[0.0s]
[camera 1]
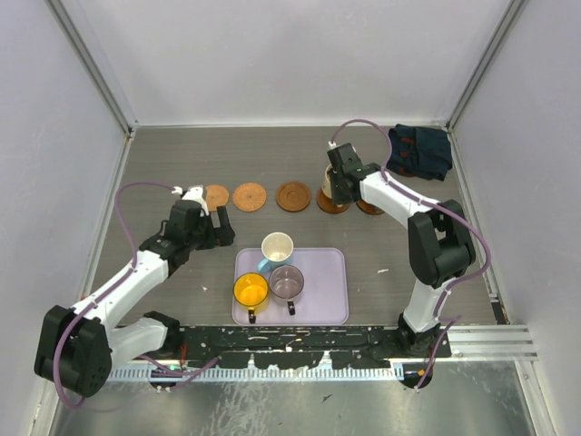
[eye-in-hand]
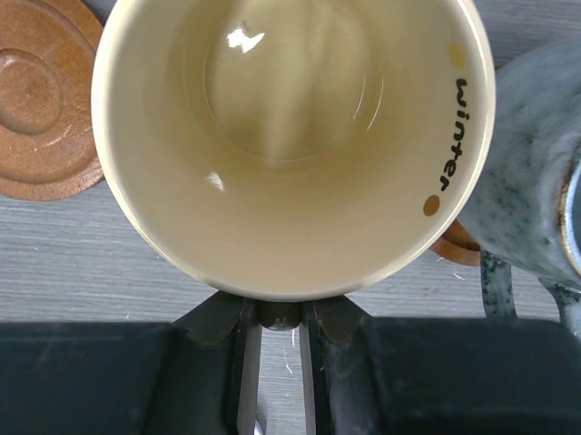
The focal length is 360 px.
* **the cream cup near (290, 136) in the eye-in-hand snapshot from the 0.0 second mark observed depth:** 15.5 centimeters
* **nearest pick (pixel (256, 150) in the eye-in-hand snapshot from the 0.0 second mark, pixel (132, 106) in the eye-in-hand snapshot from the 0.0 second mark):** pixel (132, 106) in the eye-in-hand snapshot from the 0.0 second mark
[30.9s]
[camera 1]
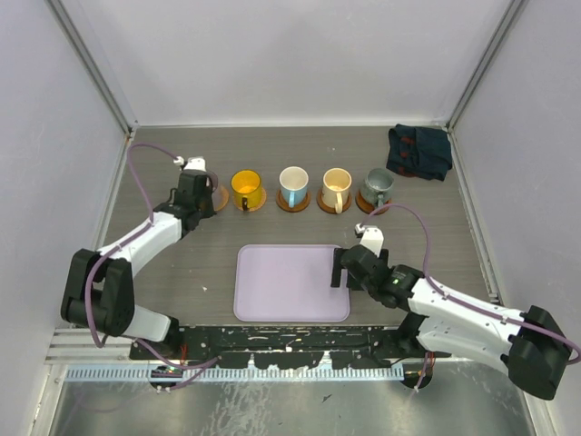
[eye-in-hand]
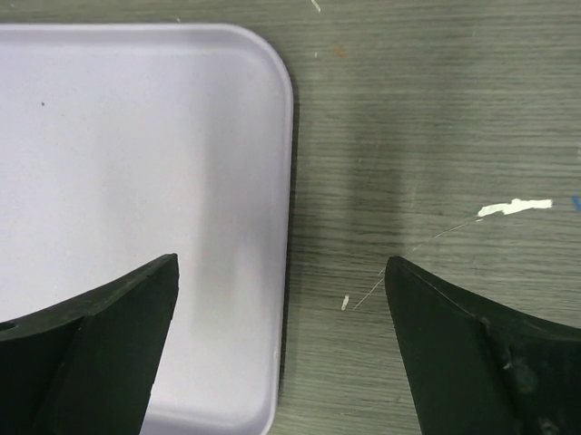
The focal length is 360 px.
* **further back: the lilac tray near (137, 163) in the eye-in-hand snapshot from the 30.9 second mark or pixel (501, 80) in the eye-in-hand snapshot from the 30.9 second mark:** the lilac tray near (137, 163) in the eye-in-hand snapshot from the 30.9 second mark
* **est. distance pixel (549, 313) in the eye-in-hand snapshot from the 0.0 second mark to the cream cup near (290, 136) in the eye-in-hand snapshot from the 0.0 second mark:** 20.9 centimeters
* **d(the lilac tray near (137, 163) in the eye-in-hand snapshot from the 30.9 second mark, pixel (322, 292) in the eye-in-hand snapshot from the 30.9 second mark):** 11.8 centimeters
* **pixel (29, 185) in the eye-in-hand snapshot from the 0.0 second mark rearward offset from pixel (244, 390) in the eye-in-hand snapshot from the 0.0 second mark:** 11.7 centimeters
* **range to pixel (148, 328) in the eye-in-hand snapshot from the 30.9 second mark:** 11.8 centimeters
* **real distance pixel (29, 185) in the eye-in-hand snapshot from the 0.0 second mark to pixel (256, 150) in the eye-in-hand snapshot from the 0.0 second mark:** 12.6 centimeters
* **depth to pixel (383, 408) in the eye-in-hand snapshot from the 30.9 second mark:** 18.9 centimeters
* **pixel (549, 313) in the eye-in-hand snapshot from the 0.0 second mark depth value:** 22.9 centimeters
